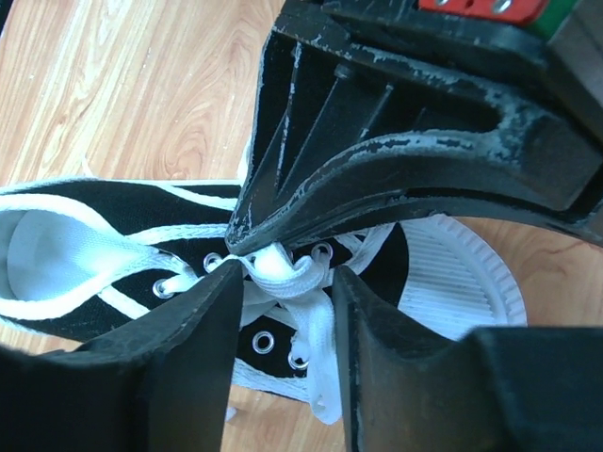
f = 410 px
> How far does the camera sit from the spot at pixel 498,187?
About 0.067 m.
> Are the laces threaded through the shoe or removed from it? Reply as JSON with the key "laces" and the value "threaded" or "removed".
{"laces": "threaded"}
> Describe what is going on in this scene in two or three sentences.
A black and white shoe with white laces lies on a wood-grain surface. A worn black gripper reaches in from the upper right and touches the laces, while two dark gripper fingers come up from the bottom edge on either side of a hanging lace.
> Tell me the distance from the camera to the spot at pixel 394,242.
About 0.155 m.
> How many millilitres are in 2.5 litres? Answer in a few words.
2500 millilitres
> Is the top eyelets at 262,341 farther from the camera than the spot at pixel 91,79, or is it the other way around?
The spot at pixel 91,79.
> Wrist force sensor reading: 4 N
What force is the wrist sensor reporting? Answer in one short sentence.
The wrist sensor is reporting 4 N.
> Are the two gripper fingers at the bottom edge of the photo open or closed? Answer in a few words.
Partly open
